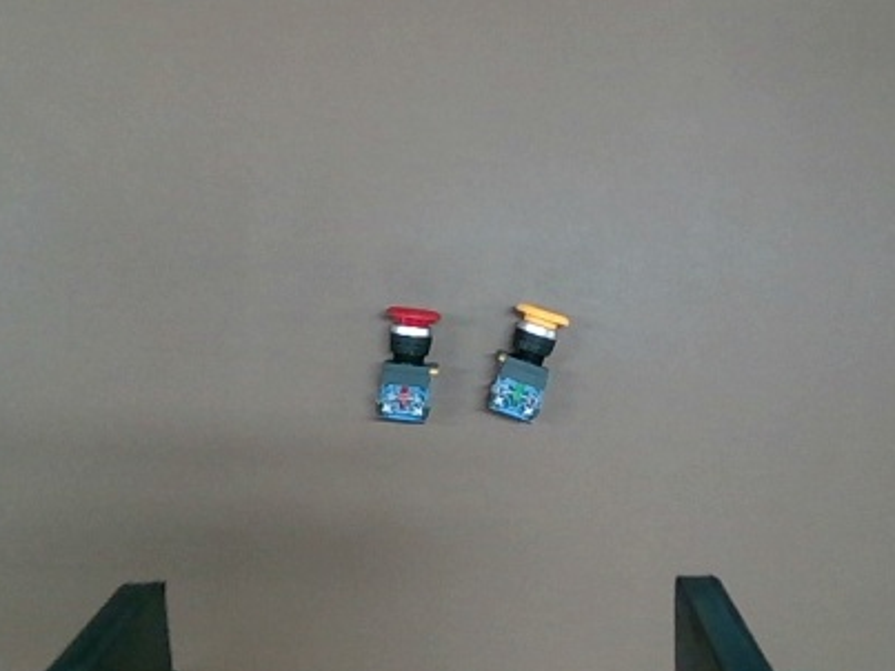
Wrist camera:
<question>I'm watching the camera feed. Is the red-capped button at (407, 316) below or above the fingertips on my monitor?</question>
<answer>Above</answer>
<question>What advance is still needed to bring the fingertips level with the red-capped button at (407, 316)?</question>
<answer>About 432 mm</answer>
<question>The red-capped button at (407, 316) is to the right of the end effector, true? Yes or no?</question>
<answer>No</answer>
